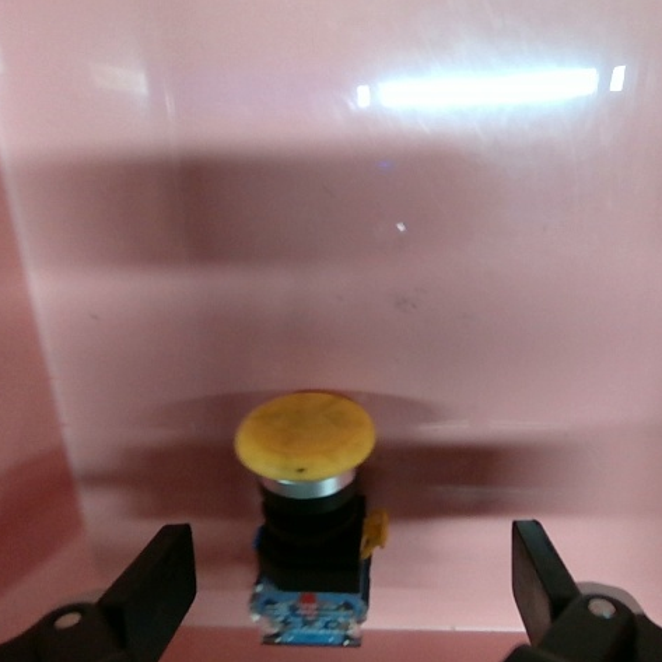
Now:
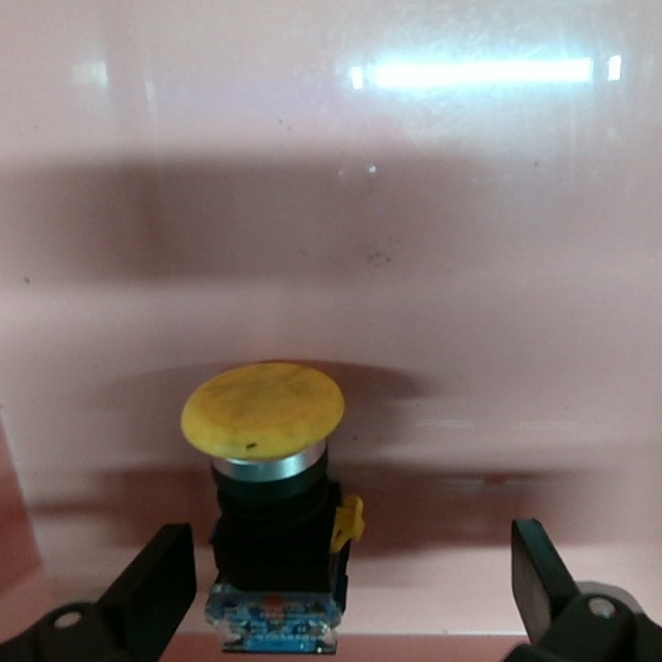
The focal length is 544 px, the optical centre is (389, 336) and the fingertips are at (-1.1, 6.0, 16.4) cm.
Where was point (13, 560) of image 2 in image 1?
[60, 526]
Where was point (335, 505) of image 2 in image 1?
[362, 517]
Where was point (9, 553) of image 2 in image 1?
[57, 520]
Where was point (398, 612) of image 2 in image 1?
[412, 609]
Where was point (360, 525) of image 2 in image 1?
[385, 535]
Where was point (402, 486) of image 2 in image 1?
[418, 495]
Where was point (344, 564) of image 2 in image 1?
[368, 568]
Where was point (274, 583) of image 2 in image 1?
[309, 584]
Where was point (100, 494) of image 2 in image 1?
[142, 470]
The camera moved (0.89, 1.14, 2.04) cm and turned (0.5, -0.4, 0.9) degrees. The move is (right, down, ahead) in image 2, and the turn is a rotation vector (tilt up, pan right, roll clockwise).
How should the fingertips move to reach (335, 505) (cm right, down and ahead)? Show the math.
Match in image 1: (362, 517)
Lens distortion: small
With the camera's turn undone = (362, 517) rotated by (-0.5, 0.4, -0.9) degrees = (369, 523)
Shift in x = 369 − 335 = 34 px
Pixels from centre = 369 − 389 = -20 px
Depth = (focal length × move right − pixels from centre × move ahead) ÷ shift = (544 × 0.89 − (-20) × 2.04) ÷ 34 = (484.16 − (-40.8)) ÷ 34 = 524.96 ÷ 34 = 15.4 cm
Right of the camera = (x − centre x) × depth ÷ focal length = (335 − 389) × 15.4 ÷ 544 = -1.5 cm
Down from the camera = (y − centre y) × depth ÷ focal length = (505 − 336) × 15.4 ÷ 544 = 4.8 cm
From the fingertips = (right, down, depth) − fingertips = (-1.5, 4.8, 15.4) − (-1.1, 6.0, 16.4) = (-0.4, -1.2, -1.0) cm
Would closing now pinch that exact spot? maybe
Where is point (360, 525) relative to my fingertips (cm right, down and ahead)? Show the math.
Match in image 1: (385, 535)
Lens distortion: small
With the camera's turn undone = (385, 535) rotated by (-0.5, 0.4, -0.9) degrees = (392, 540)
Shift in x = 392 − 360 = 32 px
Pixels from centre = 392 − 389 = 3 px
Depth = (focal length × move right − pixels from centre × move ahead) ÷ shift = (544 × 0.89 − 3 × 2.04) ÷ 32 = (484.16 − 6.12) ÷ 32 = 478.04 ÷ 32 = 14.9 cm
Right of the camera = (x − centre x) × depth ÷ focal length = (360 − 389) × 14.9 ÷ 544 = -0.8 cm
Down from the camera = (y − centre y) × depth ÷ focal length = (525 − 336) × 14.9 ÷ 544 = 5.2 cm
From the fingertips = (right, down, depth) − fingertips = (-0.8, 5.2, 14.9) − (-1.1, 6.0, 16.4) = (0.3, -0.8, -1.5) cm
Would closing now pinch that exact spot? yes
